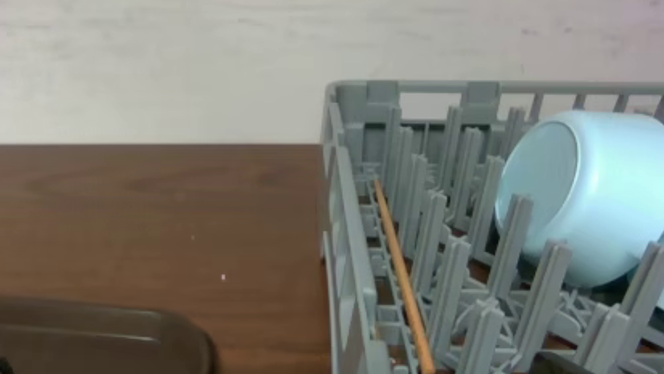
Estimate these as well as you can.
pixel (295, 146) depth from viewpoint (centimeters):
62.1
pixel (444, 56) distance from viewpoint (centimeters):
59.7
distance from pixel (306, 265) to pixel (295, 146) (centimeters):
23.7
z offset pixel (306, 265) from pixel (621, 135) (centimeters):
7.9
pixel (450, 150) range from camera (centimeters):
51.9
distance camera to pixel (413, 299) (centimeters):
35.1
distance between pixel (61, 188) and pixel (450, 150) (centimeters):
38.8
